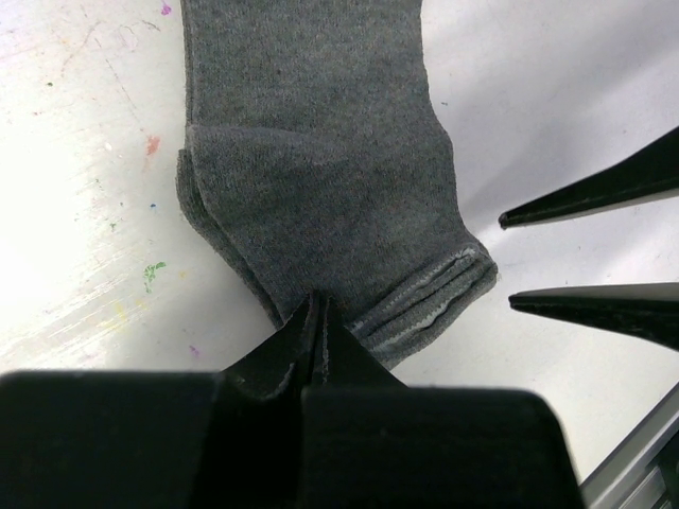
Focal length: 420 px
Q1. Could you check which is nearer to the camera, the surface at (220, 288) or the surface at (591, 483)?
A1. surface at (220, 288)

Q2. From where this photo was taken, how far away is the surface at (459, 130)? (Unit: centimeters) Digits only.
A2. 17.3

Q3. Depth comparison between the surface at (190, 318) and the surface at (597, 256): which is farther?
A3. surface at (597, 256)

